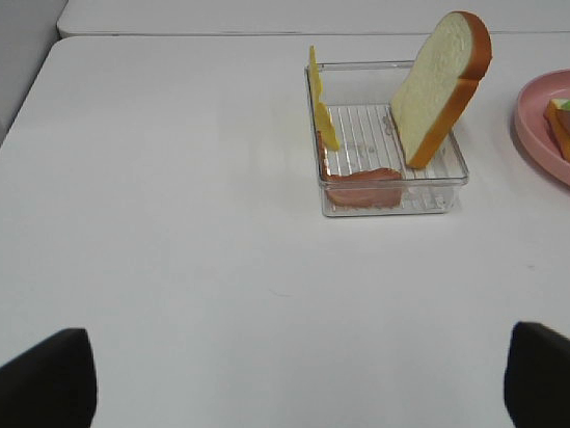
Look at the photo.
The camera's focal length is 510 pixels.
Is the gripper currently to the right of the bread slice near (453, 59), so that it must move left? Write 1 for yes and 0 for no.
0
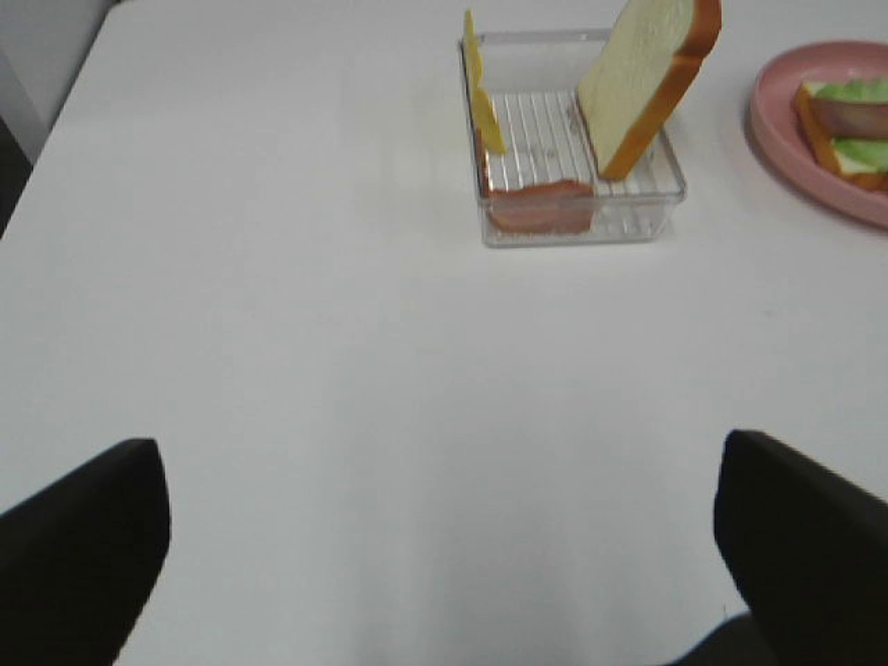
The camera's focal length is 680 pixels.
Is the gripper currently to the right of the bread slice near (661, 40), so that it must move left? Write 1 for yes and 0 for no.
0
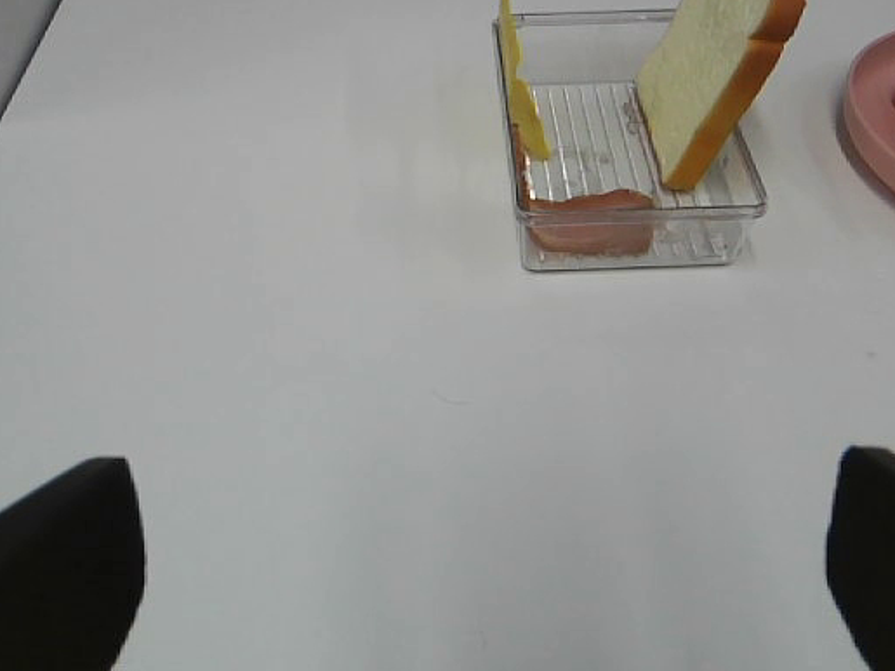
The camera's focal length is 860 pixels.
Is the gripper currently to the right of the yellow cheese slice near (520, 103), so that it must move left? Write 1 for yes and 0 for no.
0
